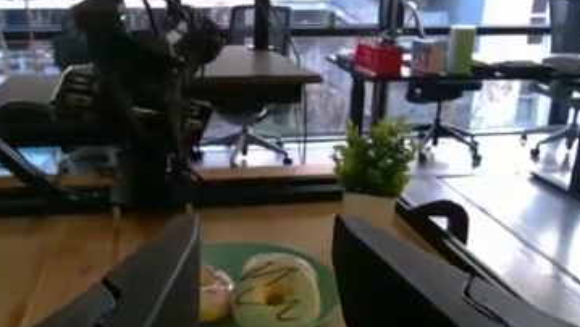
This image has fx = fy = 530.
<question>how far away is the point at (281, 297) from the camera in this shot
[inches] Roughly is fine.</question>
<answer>approx. 20 in</answer>
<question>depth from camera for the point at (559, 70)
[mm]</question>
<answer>approx. 2703 mm</answer>
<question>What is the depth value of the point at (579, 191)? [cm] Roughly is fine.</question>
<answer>approx. 330 cm</answer>
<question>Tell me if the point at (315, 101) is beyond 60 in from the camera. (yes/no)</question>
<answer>yes</answer>
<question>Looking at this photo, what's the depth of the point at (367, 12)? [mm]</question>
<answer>approx. 3632 mm</answer>
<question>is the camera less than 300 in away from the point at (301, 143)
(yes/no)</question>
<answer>yes</answer>
